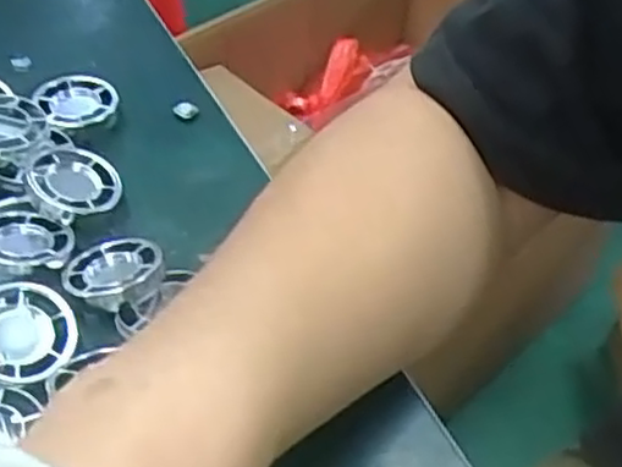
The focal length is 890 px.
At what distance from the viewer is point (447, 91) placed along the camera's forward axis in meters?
0.344

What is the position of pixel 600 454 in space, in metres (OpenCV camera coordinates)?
(0.147, 0.112, 0.450)

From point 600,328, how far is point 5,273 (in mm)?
1151

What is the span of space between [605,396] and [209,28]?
0.796 metres

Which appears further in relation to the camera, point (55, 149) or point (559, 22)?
point (55, 149)

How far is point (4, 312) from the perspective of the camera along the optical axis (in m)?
0.326

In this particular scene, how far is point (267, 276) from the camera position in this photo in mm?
255

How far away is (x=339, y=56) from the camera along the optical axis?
1200 mm

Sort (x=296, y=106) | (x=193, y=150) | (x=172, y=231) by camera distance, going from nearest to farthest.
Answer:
(x=172, y=231) → (x=193, y=150) → (x=296, y=106)

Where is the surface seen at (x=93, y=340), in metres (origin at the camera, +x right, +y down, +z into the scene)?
(-0.081, 0.040, 0.329)

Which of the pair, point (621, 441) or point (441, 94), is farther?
point (621, 441)

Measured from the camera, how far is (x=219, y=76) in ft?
3.991

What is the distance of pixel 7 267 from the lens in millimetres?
346

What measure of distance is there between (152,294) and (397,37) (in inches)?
51.05

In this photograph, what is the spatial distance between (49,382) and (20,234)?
0.079 meters

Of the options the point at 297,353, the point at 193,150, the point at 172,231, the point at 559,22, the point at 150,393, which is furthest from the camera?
the point at 193,150

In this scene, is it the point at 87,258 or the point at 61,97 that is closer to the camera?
the point at 87,258

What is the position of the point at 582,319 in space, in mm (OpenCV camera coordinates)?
(405, 129, 1326)

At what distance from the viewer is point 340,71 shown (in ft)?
3.981

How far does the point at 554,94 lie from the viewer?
30.7cm

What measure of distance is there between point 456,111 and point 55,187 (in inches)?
6.63

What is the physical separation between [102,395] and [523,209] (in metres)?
0.206

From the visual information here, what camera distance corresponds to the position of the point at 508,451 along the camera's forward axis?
128.2 cm
